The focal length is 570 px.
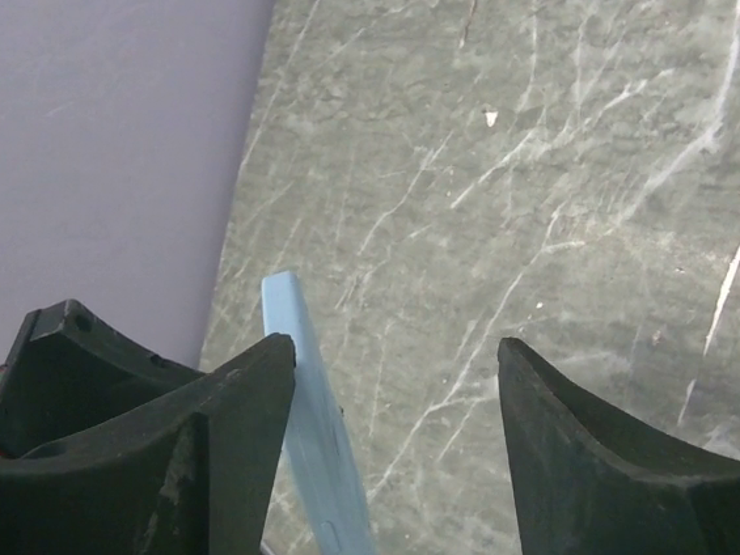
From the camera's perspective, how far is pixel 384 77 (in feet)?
1.558

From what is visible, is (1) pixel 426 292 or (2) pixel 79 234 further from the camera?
(2) pixel 79 234

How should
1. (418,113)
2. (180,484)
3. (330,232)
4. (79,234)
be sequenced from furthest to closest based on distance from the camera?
(79,234) > (330,232) > (418,113) > (180,484)

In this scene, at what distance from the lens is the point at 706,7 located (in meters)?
0.290

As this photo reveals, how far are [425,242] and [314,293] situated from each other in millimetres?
138

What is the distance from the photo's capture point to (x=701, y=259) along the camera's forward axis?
286 millimetres

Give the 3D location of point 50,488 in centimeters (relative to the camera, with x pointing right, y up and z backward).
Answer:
(-3.0, -2.0, -5.5)

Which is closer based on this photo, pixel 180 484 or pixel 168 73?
pixel 180 484

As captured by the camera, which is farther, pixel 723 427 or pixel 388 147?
pixel 388 147

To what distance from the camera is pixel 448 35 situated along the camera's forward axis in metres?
0.424

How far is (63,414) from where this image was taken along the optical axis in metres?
0.205

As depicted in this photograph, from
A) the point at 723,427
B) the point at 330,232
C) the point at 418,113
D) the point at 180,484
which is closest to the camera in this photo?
the point at 180,484

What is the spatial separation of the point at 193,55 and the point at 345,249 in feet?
0.941

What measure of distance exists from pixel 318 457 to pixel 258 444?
0.148 feet

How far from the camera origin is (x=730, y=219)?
0.910 ft

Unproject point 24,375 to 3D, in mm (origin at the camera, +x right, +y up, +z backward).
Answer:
(-114, -32, -196)

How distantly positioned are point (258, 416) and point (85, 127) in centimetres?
54.5

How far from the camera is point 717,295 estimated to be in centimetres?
28.0

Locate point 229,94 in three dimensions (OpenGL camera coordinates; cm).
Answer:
(-15.5, 20.3, -64.3)

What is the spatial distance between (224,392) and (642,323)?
27.2 cm

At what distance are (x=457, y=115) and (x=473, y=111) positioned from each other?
0.58 inches

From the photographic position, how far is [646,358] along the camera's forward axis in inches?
12.03

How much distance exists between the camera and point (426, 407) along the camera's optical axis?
16.63 inches
